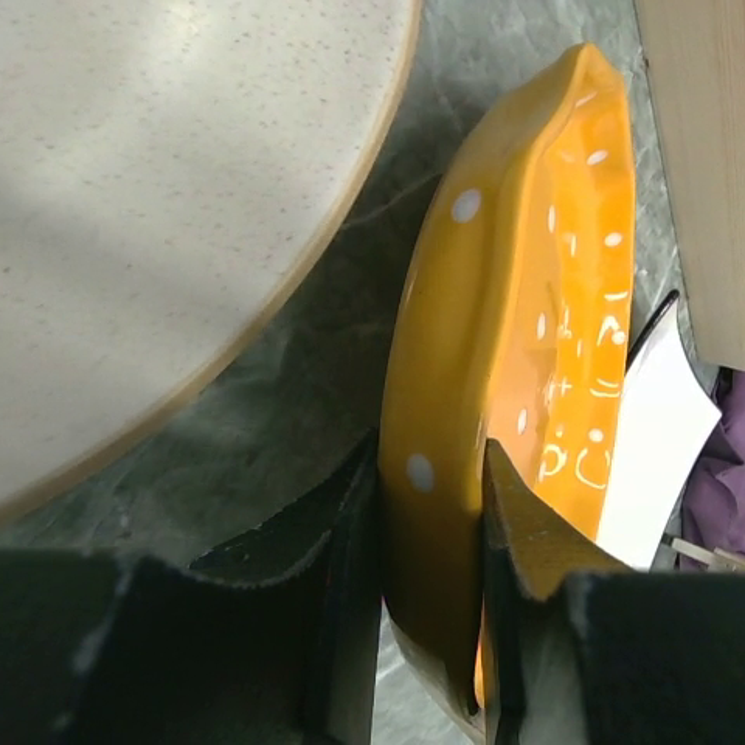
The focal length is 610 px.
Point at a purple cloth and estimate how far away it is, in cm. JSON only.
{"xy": [730, 488], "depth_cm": 54.2}
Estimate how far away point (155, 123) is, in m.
0.088
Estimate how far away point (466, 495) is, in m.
0.110
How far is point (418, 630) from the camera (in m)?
0.119
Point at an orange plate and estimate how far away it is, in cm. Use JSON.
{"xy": [467, 348], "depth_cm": 11.1}
